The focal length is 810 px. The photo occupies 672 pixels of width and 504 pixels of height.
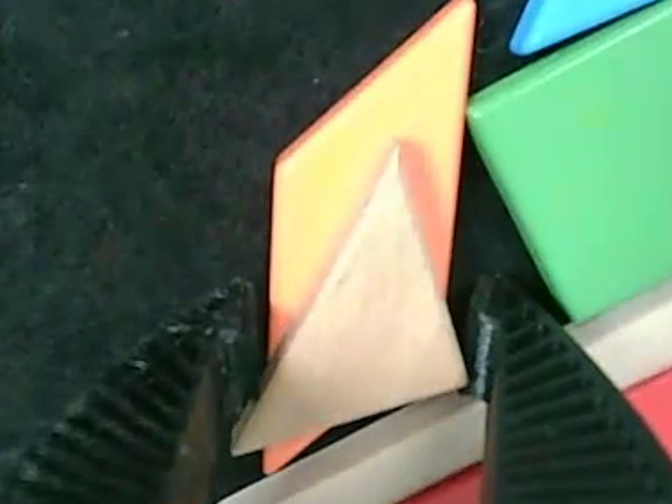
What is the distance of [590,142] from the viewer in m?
0.11

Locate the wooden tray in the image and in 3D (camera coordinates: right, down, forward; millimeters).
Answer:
(286, 503), at (-8, 39, 130)

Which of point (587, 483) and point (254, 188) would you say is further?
point (254, 188)

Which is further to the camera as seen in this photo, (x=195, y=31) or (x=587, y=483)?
(x=195, y=31)

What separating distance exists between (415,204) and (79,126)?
5.2cm

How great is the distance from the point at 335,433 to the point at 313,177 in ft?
0.15

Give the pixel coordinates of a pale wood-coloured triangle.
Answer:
(365,324)

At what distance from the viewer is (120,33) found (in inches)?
4.60

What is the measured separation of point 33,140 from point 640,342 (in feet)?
0.31

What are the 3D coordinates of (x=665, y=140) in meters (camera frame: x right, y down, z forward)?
(0.045, -0.015, 0.111)

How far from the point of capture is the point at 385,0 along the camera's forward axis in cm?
11.7

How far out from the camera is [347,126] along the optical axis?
0.356 ft

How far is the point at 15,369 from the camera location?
0.432ft

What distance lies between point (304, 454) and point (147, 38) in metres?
0.07

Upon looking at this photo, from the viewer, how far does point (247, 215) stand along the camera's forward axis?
4.96 inches

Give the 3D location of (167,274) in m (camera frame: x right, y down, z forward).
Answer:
(-0.027, 0.004, 0.128)

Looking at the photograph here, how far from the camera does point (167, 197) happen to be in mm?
124

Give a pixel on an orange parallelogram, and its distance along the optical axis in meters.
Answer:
(374, 115), 0.108 meters

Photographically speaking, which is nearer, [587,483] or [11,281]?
[587,483]

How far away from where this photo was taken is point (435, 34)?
0.10 meters

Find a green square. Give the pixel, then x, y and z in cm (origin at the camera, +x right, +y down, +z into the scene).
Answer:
(633, 152), at (4.1, -1.4, 11.2)
